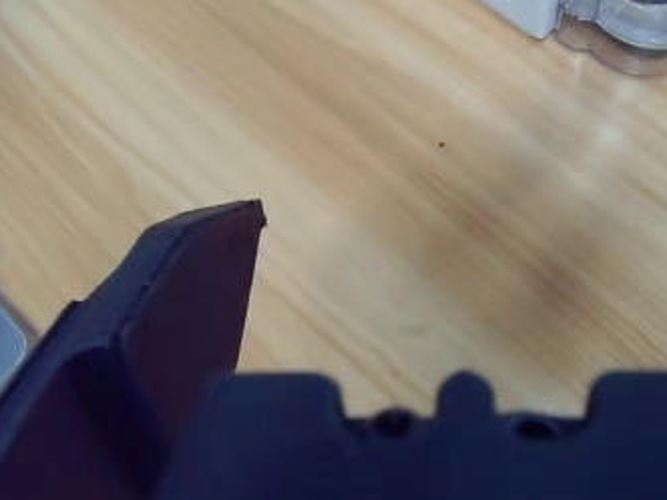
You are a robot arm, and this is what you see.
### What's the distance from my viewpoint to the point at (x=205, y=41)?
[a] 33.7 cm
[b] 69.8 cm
[a]

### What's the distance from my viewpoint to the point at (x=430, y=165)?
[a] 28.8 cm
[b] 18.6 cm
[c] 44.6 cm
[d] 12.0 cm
[a]

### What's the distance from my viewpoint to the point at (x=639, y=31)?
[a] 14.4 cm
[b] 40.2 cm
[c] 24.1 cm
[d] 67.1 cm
[c]

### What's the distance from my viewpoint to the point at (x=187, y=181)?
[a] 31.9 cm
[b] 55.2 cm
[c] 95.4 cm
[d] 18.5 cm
[a]

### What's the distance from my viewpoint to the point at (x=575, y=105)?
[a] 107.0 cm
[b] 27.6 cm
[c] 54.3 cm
[b]

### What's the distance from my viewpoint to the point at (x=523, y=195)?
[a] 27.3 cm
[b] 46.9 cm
[a]

